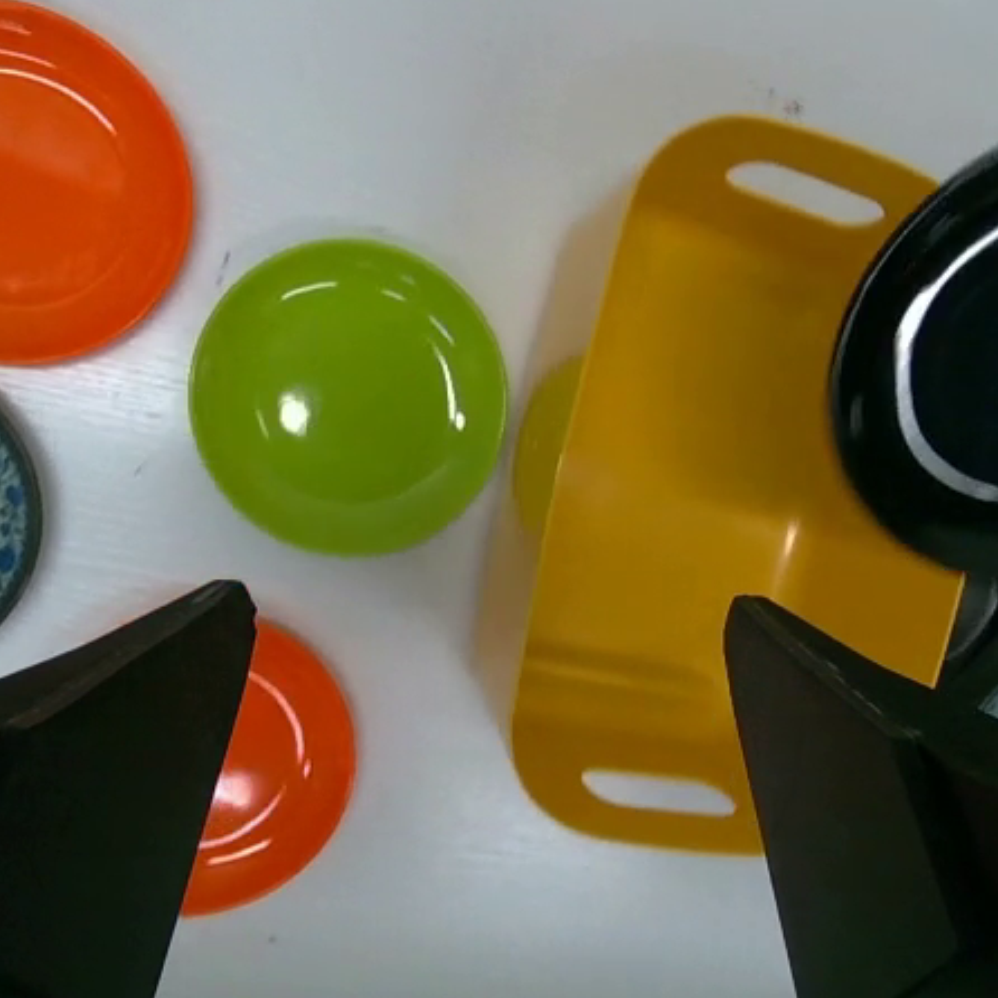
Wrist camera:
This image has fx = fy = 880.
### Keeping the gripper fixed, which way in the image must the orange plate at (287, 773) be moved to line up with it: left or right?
right

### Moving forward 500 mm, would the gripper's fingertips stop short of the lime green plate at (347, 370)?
no

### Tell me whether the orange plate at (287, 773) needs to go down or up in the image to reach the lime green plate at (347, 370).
up

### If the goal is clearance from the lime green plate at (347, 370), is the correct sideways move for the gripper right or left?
right

